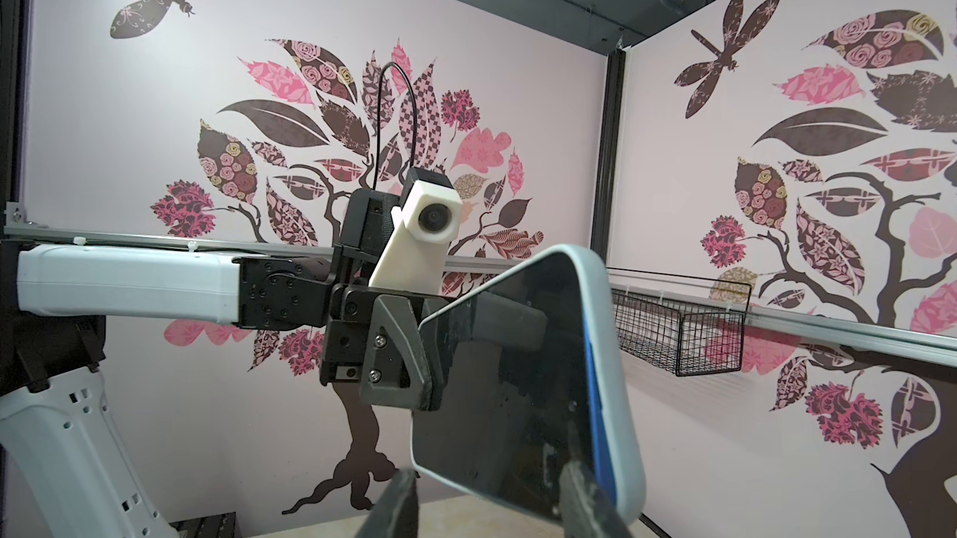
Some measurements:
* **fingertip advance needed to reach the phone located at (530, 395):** 29 millimeters.
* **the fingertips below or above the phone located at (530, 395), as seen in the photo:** Below.
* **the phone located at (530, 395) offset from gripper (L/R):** 11 millimeters to the right.
